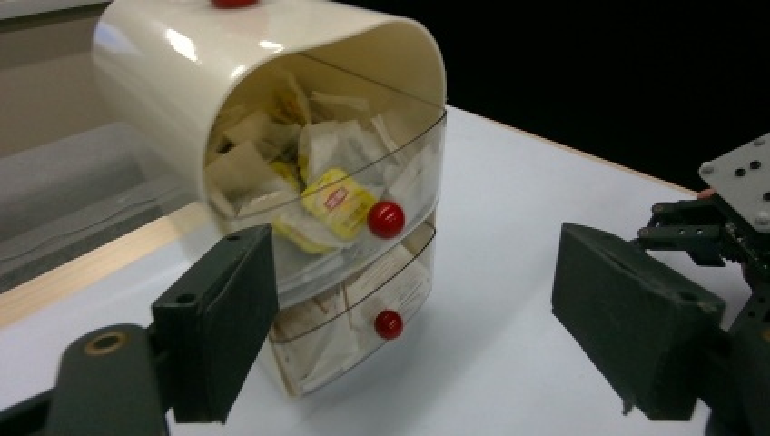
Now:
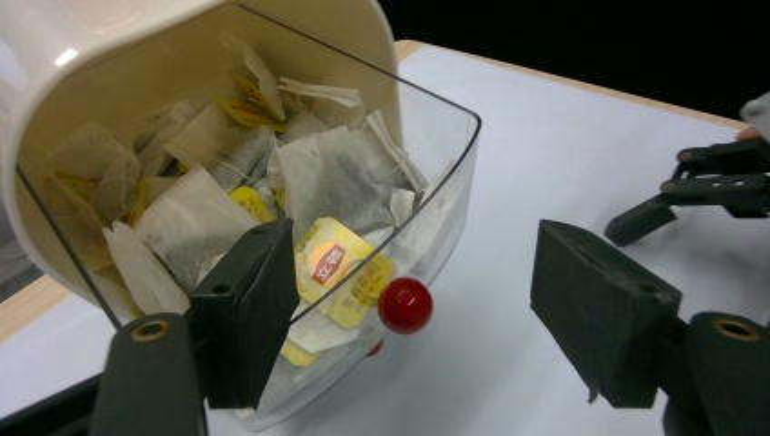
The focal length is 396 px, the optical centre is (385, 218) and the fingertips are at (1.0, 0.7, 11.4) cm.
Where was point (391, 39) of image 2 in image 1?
[442, 72]
